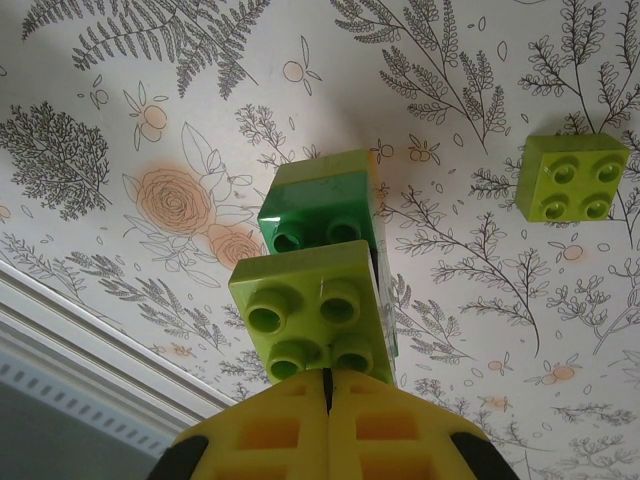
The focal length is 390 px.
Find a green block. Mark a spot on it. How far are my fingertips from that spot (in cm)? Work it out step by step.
Where the fingertips would meet: pixel (327, 388), depth: about 9.3 cm
Green block: pixel (570, 172), depth: about 15.0 cm
Forward = object depth - fingertip depth = 15.0 - 9.3 = 5.7 cm
Right of the fingertips: about 9.5 cm
Down from the fingertips: about -6.2 cm
Total distance = sqrt(forward^2 + right^2 + down^2) = sqrt(5.7^2 + 9.5^2 + (-6.2)^2) = 12.7 cm
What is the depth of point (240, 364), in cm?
26.7
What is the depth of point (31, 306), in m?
0.26
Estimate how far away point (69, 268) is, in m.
0.23
